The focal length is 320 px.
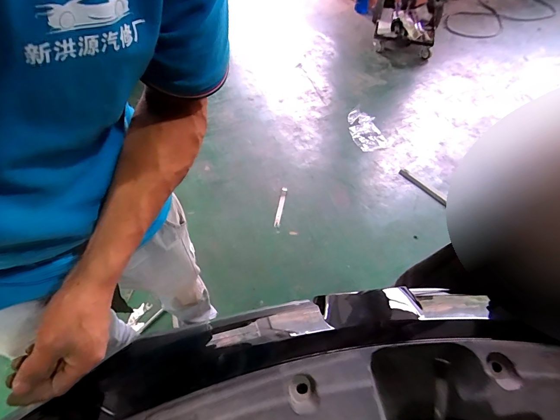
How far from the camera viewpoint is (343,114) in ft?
5.92

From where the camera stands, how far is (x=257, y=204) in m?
1.51

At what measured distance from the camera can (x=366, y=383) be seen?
1.107 ft

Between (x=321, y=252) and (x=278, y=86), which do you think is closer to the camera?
(x=321, y=252)

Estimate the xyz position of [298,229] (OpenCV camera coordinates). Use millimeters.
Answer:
(84, 87, 1421)

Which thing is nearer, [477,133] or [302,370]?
[302,370]

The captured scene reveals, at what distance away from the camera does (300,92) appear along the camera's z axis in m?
1.92

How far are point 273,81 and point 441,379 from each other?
6.812ft

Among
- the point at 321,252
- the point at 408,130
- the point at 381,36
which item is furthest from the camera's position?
the point at 381,36

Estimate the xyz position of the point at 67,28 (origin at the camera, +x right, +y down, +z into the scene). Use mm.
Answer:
(-122, -104, 183)

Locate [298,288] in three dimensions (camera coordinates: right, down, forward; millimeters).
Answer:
(75, 312, 1270)

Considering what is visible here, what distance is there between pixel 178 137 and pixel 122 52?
0.14 metres

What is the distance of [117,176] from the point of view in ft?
1.20

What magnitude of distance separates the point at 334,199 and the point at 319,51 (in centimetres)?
117.1

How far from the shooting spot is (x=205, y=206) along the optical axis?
1.52 metres

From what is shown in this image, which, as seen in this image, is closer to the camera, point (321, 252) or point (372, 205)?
point (321, 252)

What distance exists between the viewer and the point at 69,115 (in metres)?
0.24

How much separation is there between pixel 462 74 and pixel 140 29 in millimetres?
2037

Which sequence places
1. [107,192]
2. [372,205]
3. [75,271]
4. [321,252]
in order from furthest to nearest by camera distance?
[372,205] → [321,252] → [107,192] → [75,271]

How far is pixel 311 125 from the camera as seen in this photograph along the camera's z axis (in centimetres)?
177.6

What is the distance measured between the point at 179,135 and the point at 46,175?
135 mm

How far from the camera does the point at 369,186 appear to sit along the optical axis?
61.41 inches

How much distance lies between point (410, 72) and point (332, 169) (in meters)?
0.87
